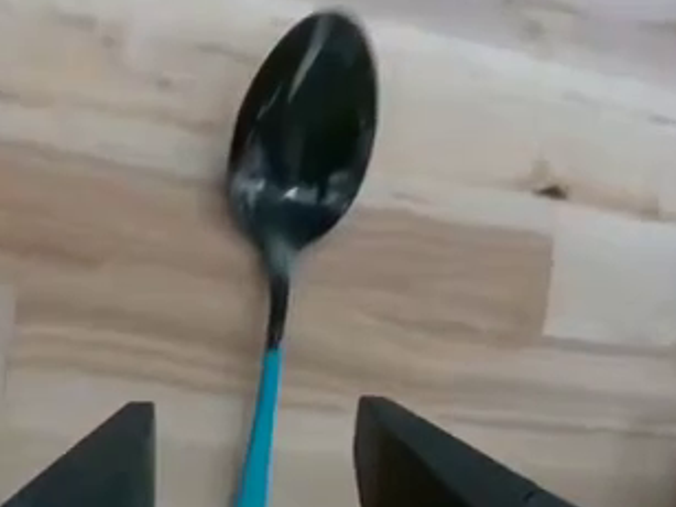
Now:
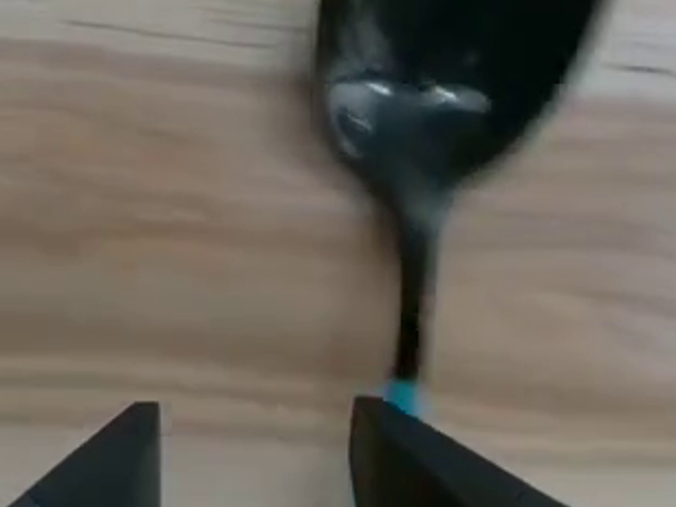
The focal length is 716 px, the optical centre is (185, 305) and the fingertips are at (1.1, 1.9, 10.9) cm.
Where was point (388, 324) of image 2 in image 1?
[262, 322]
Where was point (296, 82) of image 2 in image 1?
[216, 185]
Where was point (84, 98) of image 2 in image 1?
[104, 185]
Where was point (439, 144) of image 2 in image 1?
[292, 220]
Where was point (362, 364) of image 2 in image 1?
[248, 345]
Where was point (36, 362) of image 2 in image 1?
[60, 332]
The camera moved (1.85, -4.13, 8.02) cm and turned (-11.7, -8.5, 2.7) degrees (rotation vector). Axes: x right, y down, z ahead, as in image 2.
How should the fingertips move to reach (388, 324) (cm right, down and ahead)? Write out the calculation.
In image 1: (262, 322)
Lens distortion: small
Without the rotation = (262, 322) rotated by (11.7, 8.5, -2.7) degrees = (372, 166)
Parallax in y = 166 - 324 = -158 px
Pixels from centre = 166 - 305 = -139 px
Depth = (focal length * move down - pixels from centre * move ahead) / parallax = (716 * (-4.13) - (-139) * 8.02) / (-158) = (-2957.08 - (-1114.78)) / (-158) = -1842.3 / (-158) = 11.7 cm
Right of the camera = (x - centre x) * depth / focal length = (388 - 185) * 11.7 / 716 = 3.3 cm
Down from the camera = (y - centre y) * depth / focal length = (324 - 305) * 11.7 / 716 = 0.3 cm
From the fingertips = (right, down, depth) - fingertips = (3.3, 0.3, 11.7) - (1.1, 1.9, 10.9) = (2.2, -1.6, 0.8) cm
If I closed now, would that point be between the fingertips? maybe
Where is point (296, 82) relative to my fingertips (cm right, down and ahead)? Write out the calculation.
In image 1: (216, 185)
Lens distortion: small
Without the rotation = (216, 185) rotated by (11.7, 8.5, -2.7) degrees = (319, 19)
Parallax in y = 19 - 82 = -63 px
Pixels from centre = 19 - 305 = -286 px
Depth = (focal length * move down - pixels from centre * move ahead) / parallax = (716 * (-4.13) - (-286) * 8.02) / (-63) = (-2957.08 - (-2293.72)) / (-63) = -663.36 / (-63) = 10.5 cm
Right of the camera = (x - centre x) * depth / focal length = (296 - 185) * 10.5 / 716 = 1.6 cm
Down from the camera = (y - centre y) * depth / focal length = (82 - 305) * 10.5 / 716 = -3.3 cm
From the fingertips = (right, down, depth) - fingertips = (1.6, -3.3, 10.5) - (1.1, 1.9, 10.9) = (0.5, -5.2, -0.4) cm
If I closed now, would that point be between the fingertips? no
